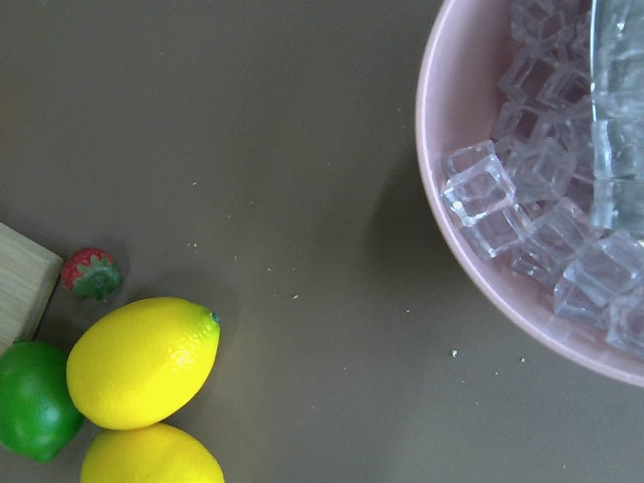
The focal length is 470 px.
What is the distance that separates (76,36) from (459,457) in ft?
1.204

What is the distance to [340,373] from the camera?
28.3 cm

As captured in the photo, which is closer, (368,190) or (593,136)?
(593,136)

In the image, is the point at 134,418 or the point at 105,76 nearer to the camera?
the point at 134,418

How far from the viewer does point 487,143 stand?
22.4cm

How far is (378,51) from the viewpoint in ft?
0.920

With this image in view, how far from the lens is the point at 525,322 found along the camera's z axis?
17.0 cm

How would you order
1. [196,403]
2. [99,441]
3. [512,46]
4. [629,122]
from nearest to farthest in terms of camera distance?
[629,122] → [512,46] → [99,441] → [196,403]

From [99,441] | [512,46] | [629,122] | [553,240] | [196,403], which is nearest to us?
[629,122]

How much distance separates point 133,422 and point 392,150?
212 millimetres

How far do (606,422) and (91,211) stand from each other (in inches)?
13.41

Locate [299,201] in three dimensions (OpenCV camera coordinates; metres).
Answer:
(-0.015, -0.024, 0.289)

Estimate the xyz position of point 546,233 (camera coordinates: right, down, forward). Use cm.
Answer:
(9.9, -0.3, 20.5)

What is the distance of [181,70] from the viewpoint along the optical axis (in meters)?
0.304

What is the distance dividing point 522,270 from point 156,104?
0.246 m

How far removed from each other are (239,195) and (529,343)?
194mm

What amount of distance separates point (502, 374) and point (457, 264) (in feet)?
0.222

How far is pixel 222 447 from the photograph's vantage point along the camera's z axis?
296 mm

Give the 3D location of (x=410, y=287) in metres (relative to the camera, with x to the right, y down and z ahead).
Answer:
(0.051, 0.028, 0.276)

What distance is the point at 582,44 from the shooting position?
0.681ft

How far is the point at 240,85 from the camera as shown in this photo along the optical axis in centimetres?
29.7

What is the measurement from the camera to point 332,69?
286 mm
